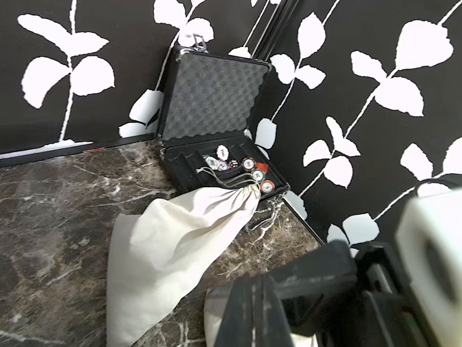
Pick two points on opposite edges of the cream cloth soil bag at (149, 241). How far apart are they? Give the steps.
Real size ≈ 16.4 cm
Endpoints: (118, 216), (198, 281)
Size in pixels = √((198 − 118)² + (281 − 216)²) = 103 px
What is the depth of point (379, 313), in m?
0.115
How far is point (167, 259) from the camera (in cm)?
36.3
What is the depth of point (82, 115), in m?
0.518
